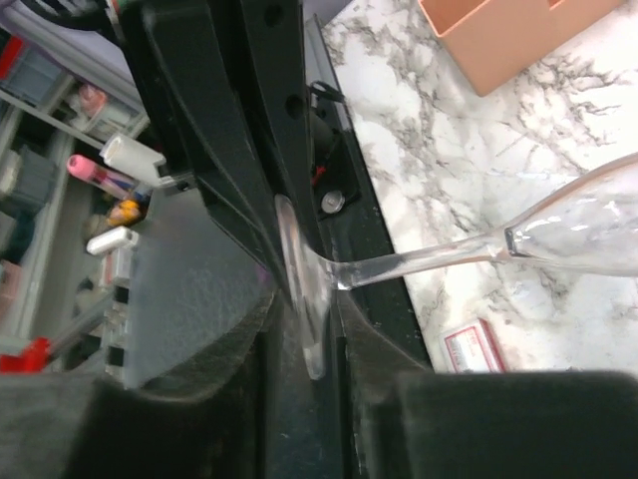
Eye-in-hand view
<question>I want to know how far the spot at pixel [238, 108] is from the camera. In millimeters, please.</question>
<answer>about 159 millimeters</answer>
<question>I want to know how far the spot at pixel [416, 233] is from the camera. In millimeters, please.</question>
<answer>about 415 millimeters</answer>
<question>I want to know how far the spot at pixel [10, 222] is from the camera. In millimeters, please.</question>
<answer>about 2054 millimeters</answer>
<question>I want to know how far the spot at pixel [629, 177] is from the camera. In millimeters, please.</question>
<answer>about 152 millimeters</answer>
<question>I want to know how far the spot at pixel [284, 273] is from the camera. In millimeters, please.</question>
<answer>about 174 millimeters</answer>
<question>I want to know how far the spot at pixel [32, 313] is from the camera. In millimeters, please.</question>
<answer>about 1840 millimeters</answer>
